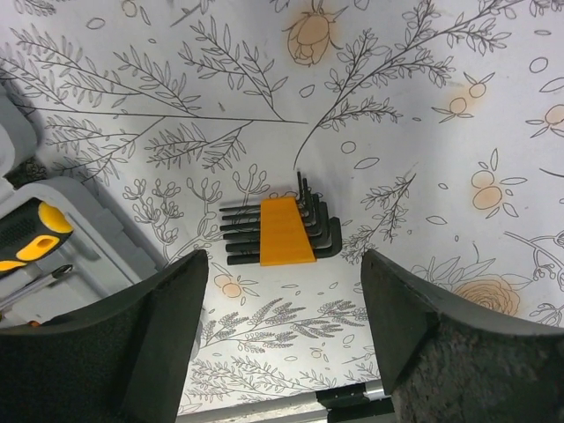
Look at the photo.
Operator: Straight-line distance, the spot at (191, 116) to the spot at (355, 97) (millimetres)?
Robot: 72 mm
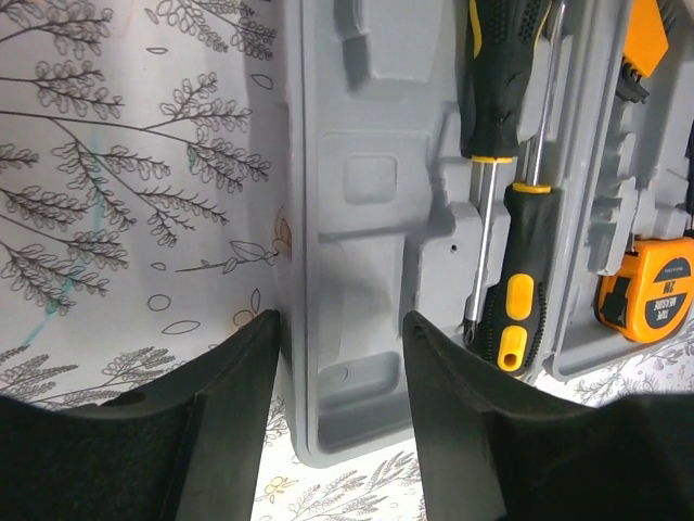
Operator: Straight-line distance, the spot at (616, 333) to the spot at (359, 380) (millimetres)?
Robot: 158 mm
